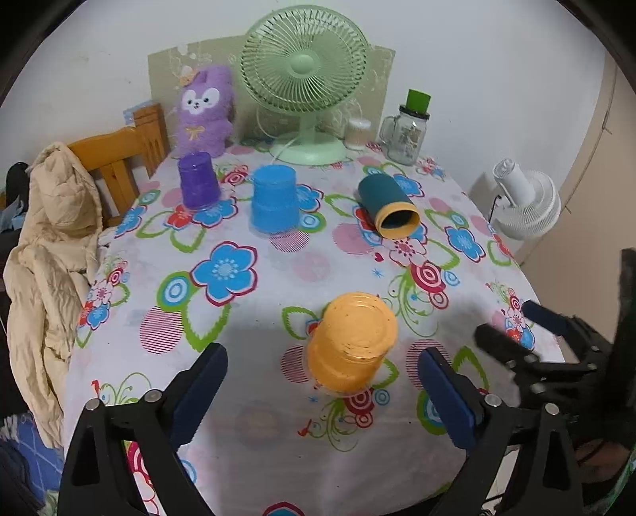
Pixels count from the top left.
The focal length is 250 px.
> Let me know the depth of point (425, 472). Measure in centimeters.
15.9 centimeters
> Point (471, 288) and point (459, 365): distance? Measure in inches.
4.9 inches
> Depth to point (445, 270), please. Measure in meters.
0.316 meters
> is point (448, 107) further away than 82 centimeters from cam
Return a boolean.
False
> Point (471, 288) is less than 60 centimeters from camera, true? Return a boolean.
True
